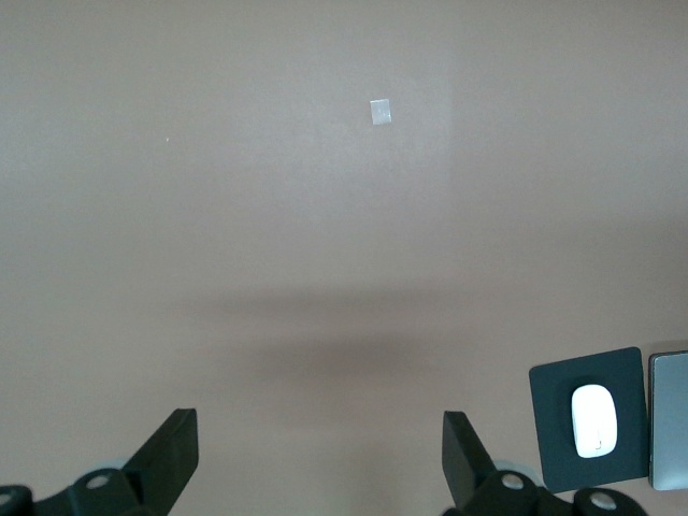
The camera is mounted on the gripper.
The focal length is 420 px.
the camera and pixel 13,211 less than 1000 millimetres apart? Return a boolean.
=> True
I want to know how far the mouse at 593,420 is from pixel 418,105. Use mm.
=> 495 millimetres
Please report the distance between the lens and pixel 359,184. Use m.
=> 0.549 metres
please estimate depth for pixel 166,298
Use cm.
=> 56.9 centimetres
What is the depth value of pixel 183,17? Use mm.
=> 516 millimetres
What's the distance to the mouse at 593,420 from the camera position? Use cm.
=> 57.8 centimetres
